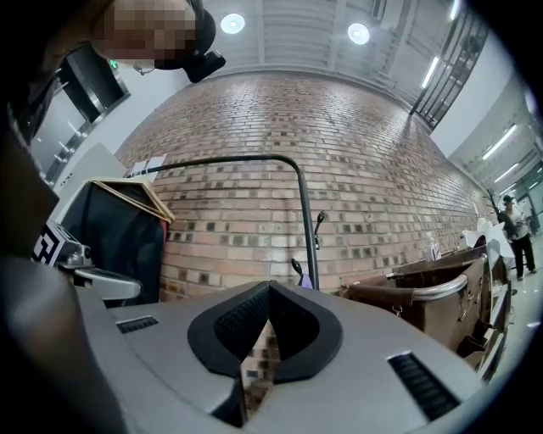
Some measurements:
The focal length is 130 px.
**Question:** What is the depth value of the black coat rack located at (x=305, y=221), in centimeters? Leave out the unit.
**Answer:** 36.9

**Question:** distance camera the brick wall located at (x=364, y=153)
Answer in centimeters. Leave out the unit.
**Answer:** 84.2

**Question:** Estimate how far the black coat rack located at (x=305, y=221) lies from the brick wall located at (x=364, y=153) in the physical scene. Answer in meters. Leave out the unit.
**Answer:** 0.954

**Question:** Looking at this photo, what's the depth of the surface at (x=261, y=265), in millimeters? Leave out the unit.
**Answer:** 531

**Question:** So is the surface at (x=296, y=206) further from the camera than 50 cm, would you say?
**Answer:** yes

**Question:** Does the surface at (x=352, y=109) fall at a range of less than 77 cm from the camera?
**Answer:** no

